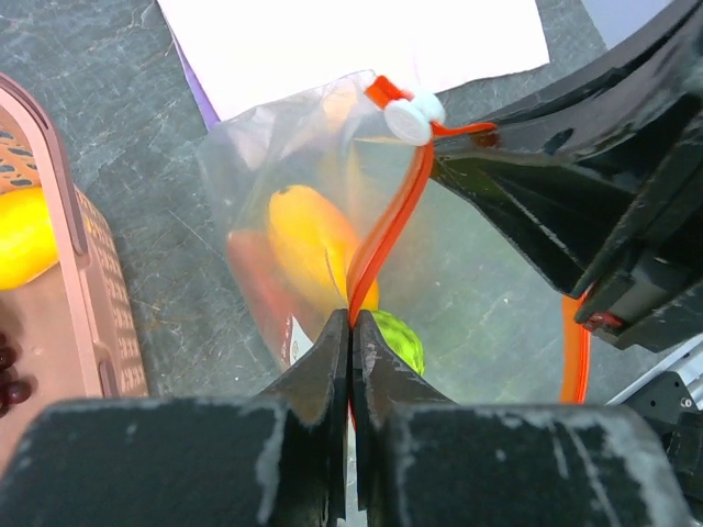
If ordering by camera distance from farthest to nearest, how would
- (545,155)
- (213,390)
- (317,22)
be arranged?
(317,22)
(213,390)
(545,155)

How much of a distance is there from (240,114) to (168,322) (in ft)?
0.679

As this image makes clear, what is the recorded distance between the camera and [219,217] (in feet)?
1.322

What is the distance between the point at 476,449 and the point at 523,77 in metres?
0.561

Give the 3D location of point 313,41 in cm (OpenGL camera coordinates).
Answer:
(-4.6, 22.9, -43.9)

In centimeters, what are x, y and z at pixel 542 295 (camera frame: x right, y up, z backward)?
(20.0, -3.6, -46.5)

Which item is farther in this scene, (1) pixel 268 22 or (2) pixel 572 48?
(2) pixel 572 48

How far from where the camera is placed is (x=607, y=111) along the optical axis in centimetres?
9.3

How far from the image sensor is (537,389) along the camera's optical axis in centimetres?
44.7

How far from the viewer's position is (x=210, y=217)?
401 mm

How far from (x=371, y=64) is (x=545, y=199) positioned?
1.212ft

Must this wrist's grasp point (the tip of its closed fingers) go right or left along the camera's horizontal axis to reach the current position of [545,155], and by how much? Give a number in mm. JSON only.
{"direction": "right", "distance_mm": 49}

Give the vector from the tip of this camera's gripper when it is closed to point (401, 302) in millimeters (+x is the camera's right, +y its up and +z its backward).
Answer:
(45, -20, -280)

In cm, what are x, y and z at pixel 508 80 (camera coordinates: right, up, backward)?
(17.6, 21.4, -49.9)

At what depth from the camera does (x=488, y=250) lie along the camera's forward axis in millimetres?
459

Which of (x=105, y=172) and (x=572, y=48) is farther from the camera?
(x=572, y=48)

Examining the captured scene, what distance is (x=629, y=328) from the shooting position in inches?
4.62

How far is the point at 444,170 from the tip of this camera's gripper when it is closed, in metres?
0.065

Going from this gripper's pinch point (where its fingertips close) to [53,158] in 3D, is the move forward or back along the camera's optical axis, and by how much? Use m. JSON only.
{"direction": "forward", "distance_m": 0.074}

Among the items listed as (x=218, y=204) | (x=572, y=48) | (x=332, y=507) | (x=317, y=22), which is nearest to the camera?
(x=332, y=507)

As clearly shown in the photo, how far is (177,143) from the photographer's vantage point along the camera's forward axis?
1.329 ft

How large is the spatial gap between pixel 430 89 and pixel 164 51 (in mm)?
274

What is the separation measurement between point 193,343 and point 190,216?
0.380ft

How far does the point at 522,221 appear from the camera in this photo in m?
0.154

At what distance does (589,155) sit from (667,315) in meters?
0.042

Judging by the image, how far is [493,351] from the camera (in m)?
0.442

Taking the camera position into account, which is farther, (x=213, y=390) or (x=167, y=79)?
(x=167, y=79)
